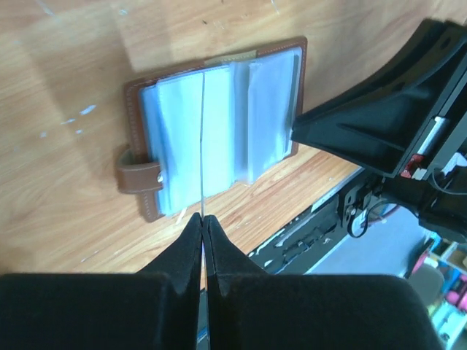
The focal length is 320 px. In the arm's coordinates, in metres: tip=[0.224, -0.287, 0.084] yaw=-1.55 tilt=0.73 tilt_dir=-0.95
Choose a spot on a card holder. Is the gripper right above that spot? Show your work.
Card holder: at (141, 180)
Going straight down, the gripper lands at: (144, 167)
Gap right in the image ~ -0.002 m
Gap up in the image ~ -0.009 m
Image right, in the arm's axes = (cos(yaw), sin(yaw)) = (cos(-1.55), sin(-1.55)) = (0.021, -1.000)
Image up, in the arm's axes = (-sin(yaw), cos(yaw)) = (1.000, 0.021)
Move = gap right * image right + gap up * image up = -0.002 * (0.021, -1.000) + (-0.009) * (1.000, 0.021) = (-0.009, 0.002) m
Target = tip + move = (0.224, -0.287) + (-0.009, 0.002) = (0.215, -0.285) m
Length of the move = sqrt((-0.009)**2 + 0.002**2) = 0.009 m
Lined up (within 0.02 m)? 0.009 < 0.02, so yes
